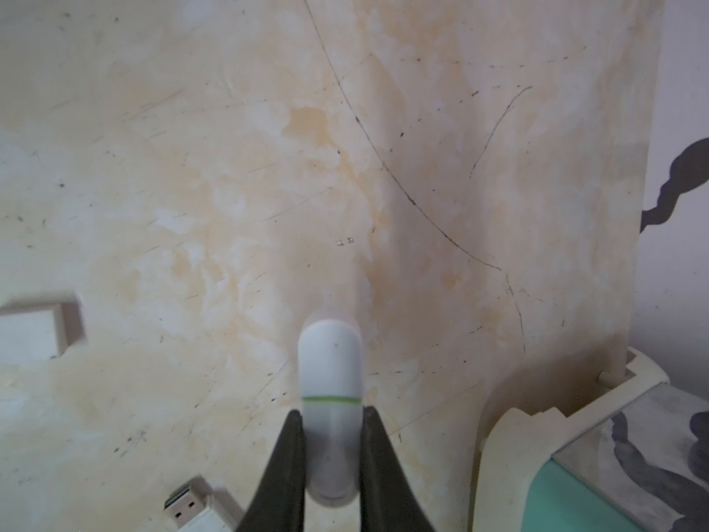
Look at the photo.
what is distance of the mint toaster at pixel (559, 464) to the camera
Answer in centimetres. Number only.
19.2
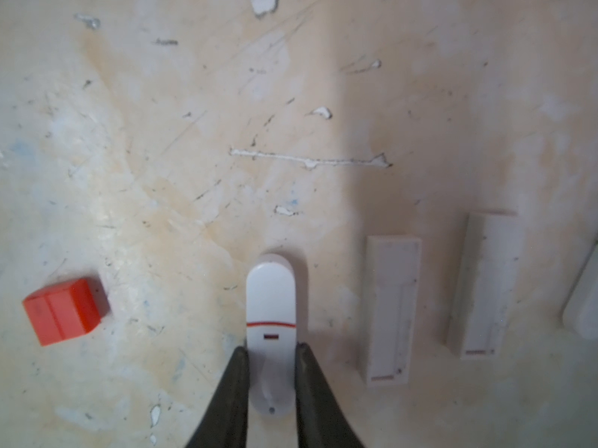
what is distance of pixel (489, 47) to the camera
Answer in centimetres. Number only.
9.6
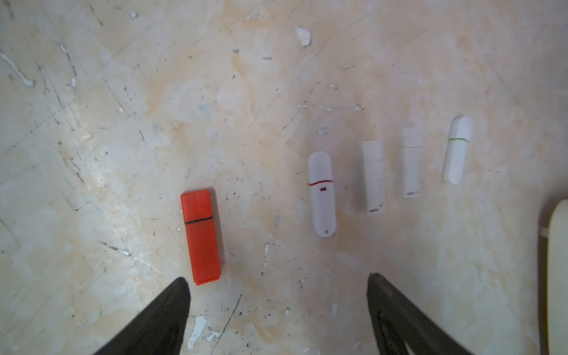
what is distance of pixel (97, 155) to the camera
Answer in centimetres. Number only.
11.4
